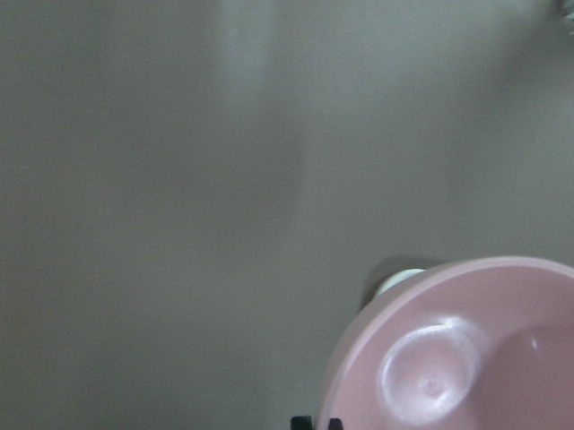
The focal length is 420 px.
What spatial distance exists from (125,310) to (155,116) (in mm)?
139

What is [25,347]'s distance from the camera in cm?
28.0

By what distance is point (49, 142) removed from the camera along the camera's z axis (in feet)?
0.919

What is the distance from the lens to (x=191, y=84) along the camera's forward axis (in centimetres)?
30.3

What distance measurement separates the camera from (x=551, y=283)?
7.03 inches

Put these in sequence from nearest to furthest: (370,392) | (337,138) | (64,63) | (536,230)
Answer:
(370,392) → (64,63) → (337,138) → (536,230)

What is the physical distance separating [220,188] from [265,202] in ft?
0.117

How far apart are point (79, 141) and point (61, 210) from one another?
49 millimetres

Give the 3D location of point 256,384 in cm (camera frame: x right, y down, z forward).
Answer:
(-2.4, 12.9, 32.2)

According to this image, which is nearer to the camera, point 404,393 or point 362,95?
point 404,393

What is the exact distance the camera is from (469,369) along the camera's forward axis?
0.654 ft

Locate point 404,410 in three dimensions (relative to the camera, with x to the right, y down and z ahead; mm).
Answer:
(55, 91, 195)

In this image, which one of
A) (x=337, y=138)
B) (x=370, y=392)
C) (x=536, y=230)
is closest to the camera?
(x=370, y=392)

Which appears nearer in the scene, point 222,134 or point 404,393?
point 404,393

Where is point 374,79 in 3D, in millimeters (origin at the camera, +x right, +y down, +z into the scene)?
(71, -113, 340)

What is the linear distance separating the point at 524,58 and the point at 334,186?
0.718ft

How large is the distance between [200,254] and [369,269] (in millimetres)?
137

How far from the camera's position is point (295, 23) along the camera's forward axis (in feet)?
1.056

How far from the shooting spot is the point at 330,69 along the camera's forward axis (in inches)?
13.01

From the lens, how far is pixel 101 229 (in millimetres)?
290

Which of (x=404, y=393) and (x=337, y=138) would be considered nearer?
(x=404, y=393)

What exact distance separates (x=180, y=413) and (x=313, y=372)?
0.105 metres

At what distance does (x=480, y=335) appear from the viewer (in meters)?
0.196
